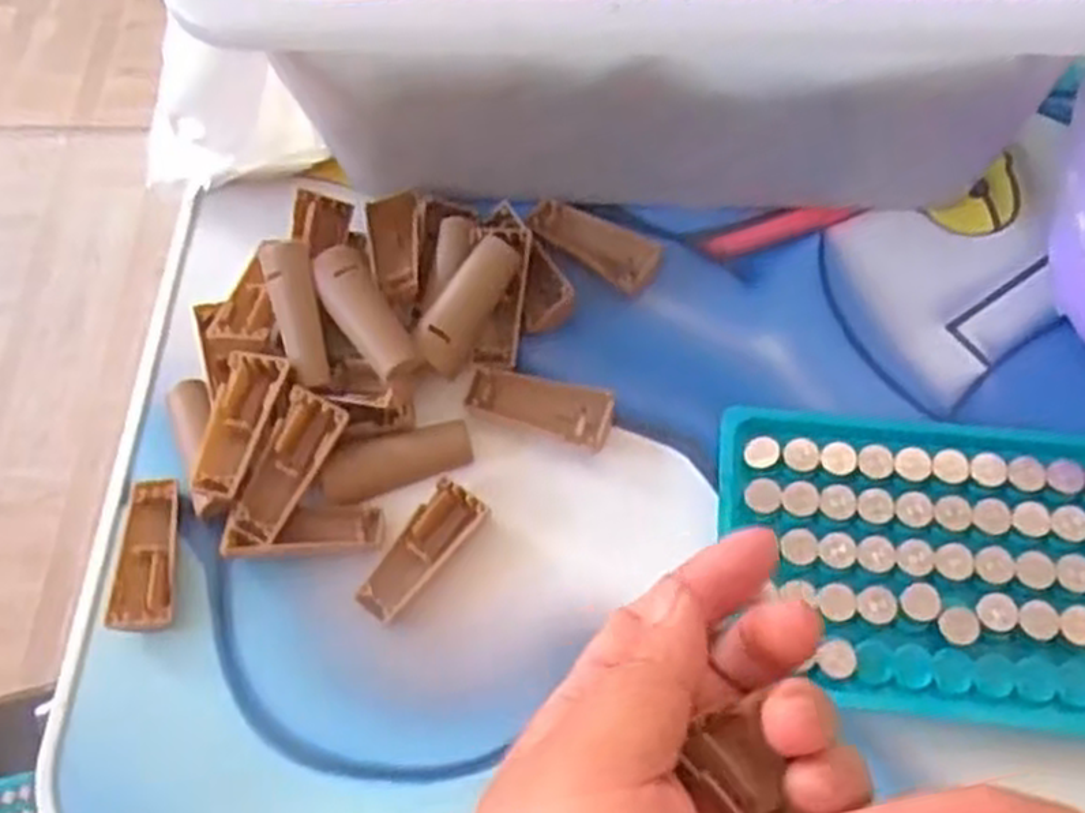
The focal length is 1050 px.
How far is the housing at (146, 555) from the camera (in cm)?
34.3
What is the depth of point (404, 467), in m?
0.341
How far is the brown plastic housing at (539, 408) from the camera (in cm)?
35.6
